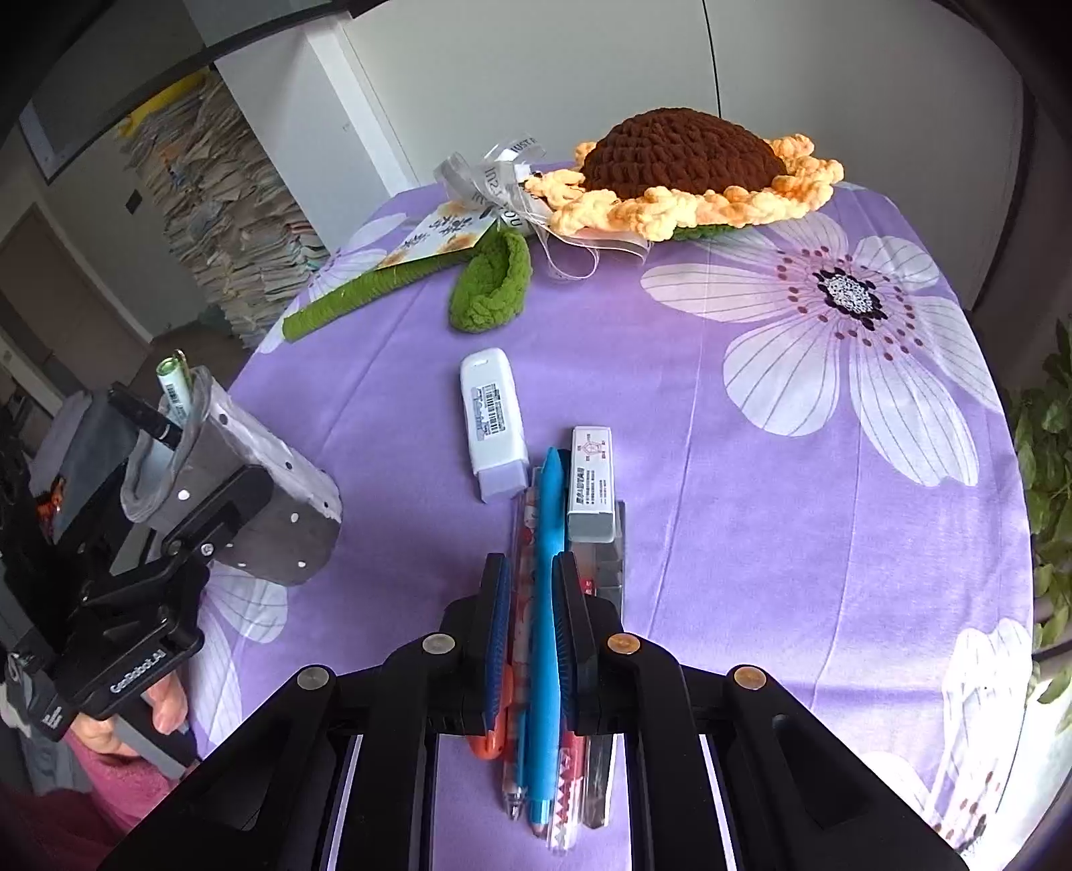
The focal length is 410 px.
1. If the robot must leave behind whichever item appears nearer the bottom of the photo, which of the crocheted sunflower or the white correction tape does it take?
the crocheted sunflower
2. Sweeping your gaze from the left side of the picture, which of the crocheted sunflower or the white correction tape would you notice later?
the crocheted sunflower
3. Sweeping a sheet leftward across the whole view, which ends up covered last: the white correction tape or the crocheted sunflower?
the white correction tape
